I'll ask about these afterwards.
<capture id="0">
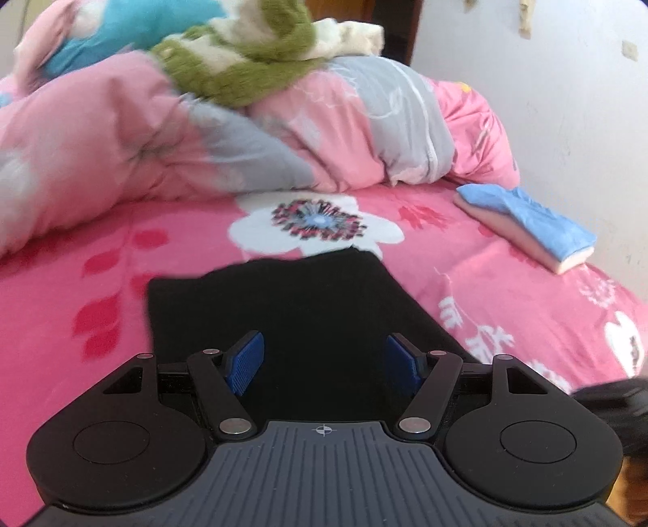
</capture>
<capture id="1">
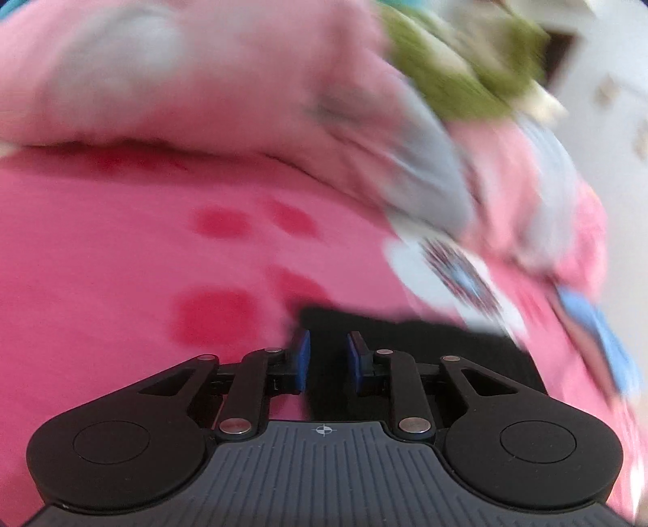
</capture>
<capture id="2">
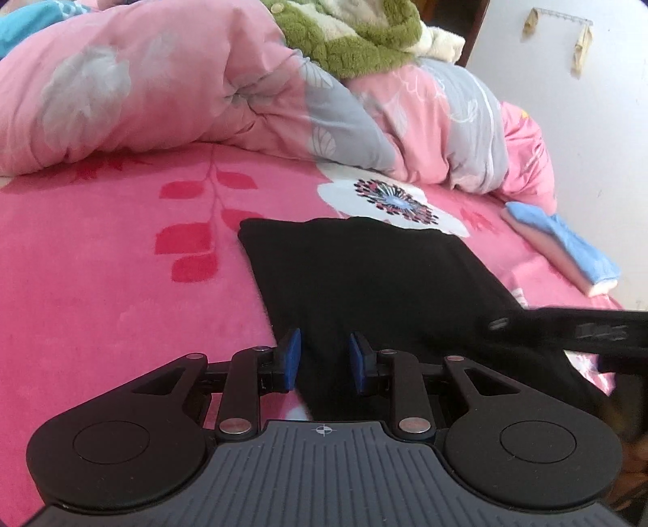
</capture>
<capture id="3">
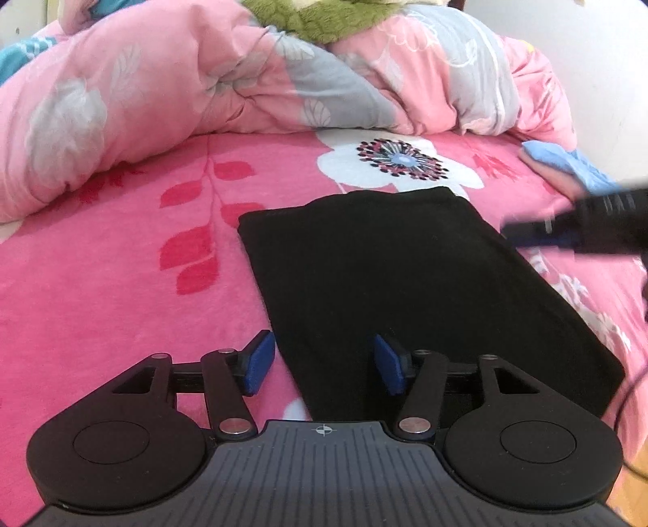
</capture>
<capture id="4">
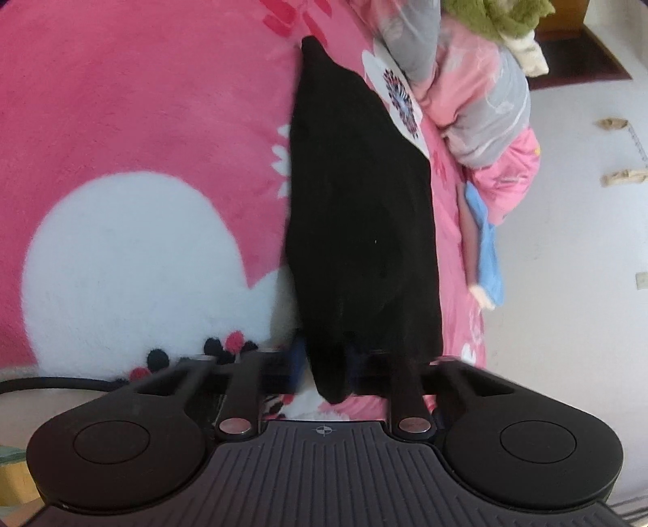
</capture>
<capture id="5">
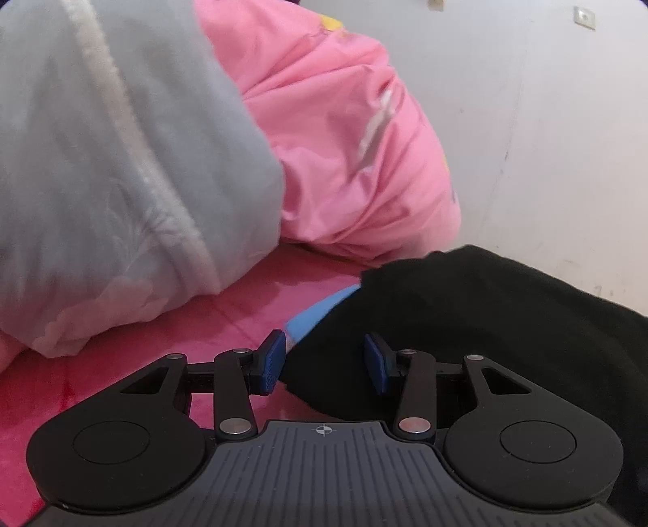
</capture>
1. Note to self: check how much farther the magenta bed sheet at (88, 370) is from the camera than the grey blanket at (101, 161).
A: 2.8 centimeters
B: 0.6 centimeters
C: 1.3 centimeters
A
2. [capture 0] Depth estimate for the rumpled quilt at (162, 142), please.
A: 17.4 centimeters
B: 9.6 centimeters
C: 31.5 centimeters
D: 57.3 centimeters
C
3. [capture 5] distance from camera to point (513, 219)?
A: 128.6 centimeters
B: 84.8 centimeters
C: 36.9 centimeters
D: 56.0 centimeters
B
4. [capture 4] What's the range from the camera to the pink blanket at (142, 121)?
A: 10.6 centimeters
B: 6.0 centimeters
A
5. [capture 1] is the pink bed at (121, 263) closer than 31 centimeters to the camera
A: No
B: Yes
B
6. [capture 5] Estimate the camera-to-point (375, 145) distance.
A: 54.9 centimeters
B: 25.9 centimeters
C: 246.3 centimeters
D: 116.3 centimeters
B
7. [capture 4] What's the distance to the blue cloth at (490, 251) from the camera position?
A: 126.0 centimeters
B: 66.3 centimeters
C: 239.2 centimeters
B
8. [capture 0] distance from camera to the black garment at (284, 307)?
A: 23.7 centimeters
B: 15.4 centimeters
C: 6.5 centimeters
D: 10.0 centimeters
A
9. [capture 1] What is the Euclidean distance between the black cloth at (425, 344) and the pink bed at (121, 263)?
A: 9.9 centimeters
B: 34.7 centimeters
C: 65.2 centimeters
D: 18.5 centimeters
D
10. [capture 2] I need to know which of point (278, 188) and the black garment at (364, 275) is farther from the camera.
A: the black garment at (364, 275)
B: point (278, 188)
B
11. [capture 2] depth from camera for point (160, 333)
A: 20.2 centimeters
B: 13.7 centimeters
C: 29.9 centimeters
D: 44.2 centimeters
B
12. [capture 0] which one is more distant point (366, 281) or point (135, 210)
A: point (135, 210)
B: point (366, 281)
A
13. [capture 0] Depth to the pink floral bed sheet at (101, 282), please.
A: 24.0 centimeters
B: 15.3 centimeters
A
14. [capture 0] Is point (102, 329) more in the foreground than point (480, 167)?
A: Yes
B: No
A
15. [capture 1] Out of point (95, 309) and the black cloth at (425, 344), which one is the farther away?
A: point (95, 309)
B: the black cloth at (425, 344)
B
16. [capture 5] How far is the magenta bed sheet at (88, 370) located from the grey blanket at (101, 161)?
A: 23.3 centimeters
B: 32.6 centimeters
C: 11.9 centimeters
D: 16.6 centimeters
C
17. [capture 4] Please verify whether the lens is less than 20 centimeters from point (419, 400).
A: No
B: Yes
B
